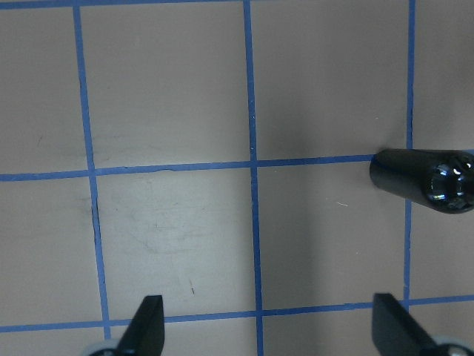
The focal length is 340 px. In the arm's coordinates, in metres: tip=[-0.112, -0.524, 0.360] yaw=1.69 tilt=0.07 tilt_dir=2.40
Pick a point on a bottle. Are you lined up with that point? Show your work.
Bottle: at (433, 178)
Spot straight below the gripper: (237, 200)
Error right in the image ≈ 0.209 m
Error up in the image ≈ 0.039 m
Image right, in the arm's axes = (cos(yaw), sin(yaw)) = (cos(1.69), sin(1.69)) = (-0.119, 0.993)
Image up, in the arm's axes = (-sin(yaw), cos(yaw)) = (-0.993, -0.119)
Move = error right × image right + error up × image up = 0.209 × (-0.119, 0.993) + 0.039 × (-0.993, -0.119) = (-0.064, 0.203) m
Goal = tip + move = (-0.112, -0.524) + (-0.064, 0.203) = (-0.176, -0.321) m
Length of the move = √((-0.064)² + 0.203²) = 0.213 m
Lined up (within 0.02 m)? 0.213 ≥ 0.02, so no
